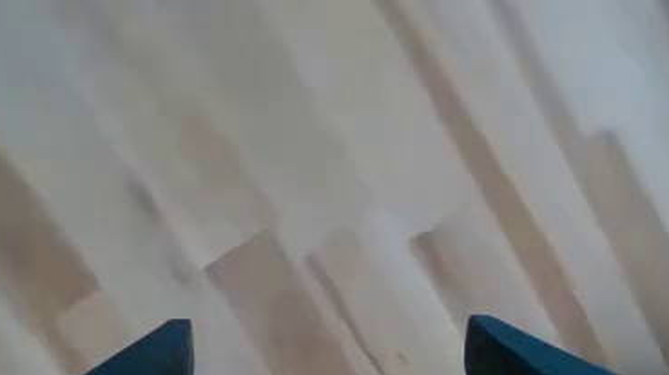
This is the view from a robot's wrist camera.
In this picture, how far from the camera is the spot at (234, 95) (centimetres)?
~26.9 centimetres.
Judging from the image, how far is the spot at (628, 212) from the spot at (13, 66) (centimetres)?
~30.2 centimetres.
Which object, the spot at (0, 245) or the spot at (611, 326), has more distance to the camera?
The spot at (611, 326).
From this vantage point, how far off is the spot at (401, 140) (centimetres)?
~28.6 centimetres.
How far is it from the spot at (0, 245) over to the spot at (401, 140) (centimetres)?
~19.3 centimetres.
What is the distance between the spot at (619, 354) and the spot at (234, 95), measured point to point (centimetres)?
~24.4 centimetres.
